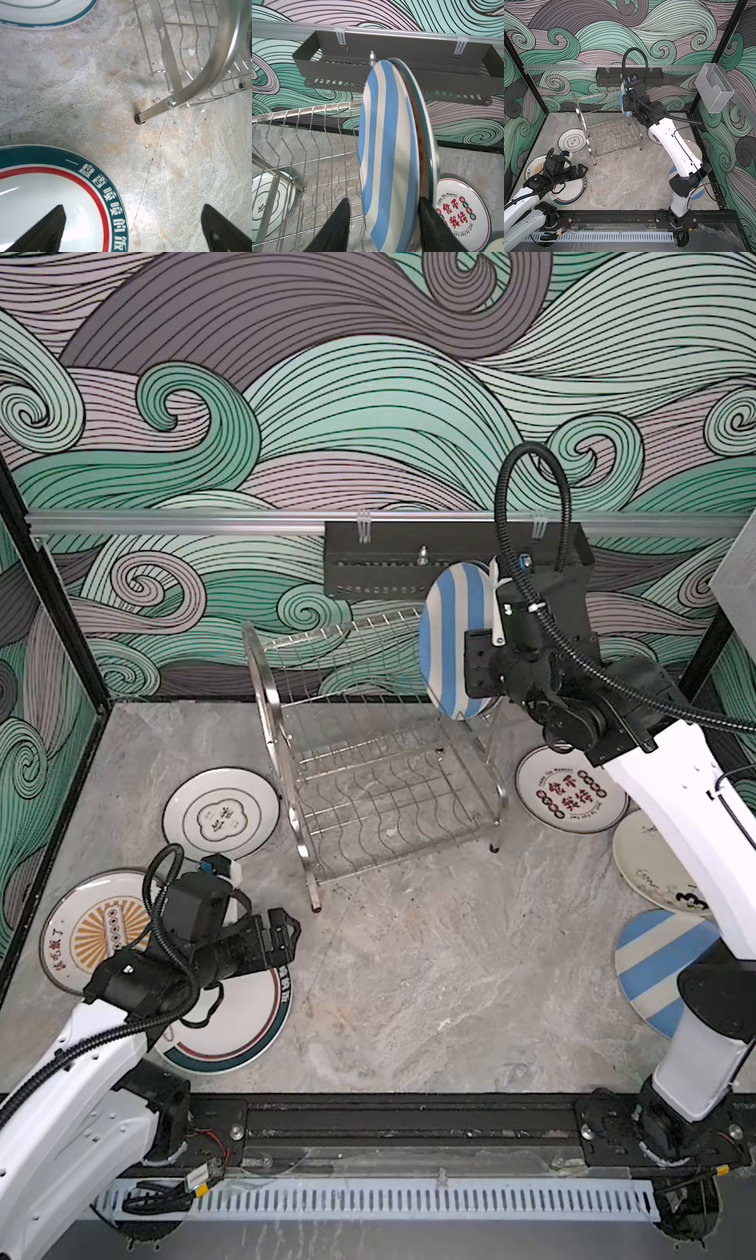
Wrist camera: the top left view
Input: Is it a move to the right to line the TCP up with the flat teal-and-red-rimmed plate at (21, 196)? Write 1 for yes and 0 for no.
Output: 0
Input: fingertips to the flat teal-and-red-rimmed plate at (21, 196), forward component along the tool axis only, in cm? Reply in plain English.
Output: The fingertips would draw even with the flat teal-and-red-rimmed plate at (21, 196) after a forward move of 3.8 cm.
